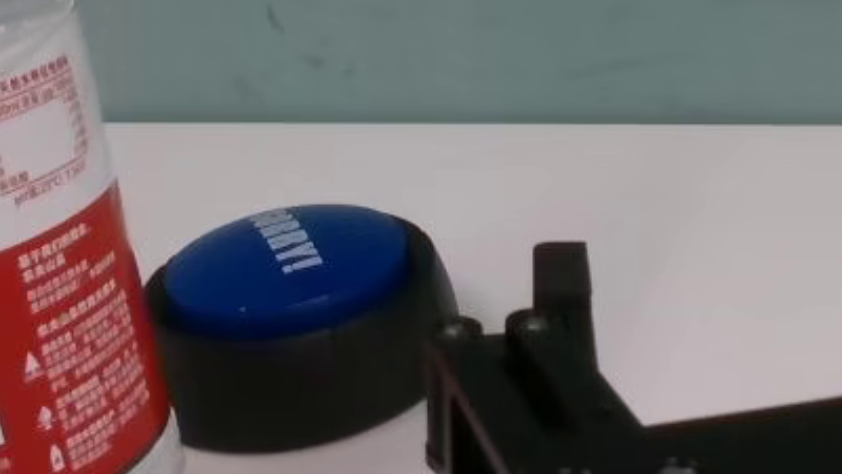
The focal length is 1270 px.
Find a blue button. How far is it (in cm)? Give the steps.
Position in the image: (289, 270)
Edge pixels: (167, 291), (406, 252)
Apparent size = √((406 − 167)² + (291 − 252)²) = 242 px
Physical size ≈ 6.2 cm
Distance from the camera = focal length × physical size ÷ apparent size = 1270 × 6.2 ÷ 242 = 32.5 cm
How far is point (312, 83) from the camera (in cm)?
54.6
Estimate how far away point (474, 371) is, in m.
0.14
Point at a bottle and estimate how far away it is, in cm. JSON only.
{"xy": [5, 443], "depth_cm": 22.7}
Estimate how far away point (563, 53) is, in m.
0.51
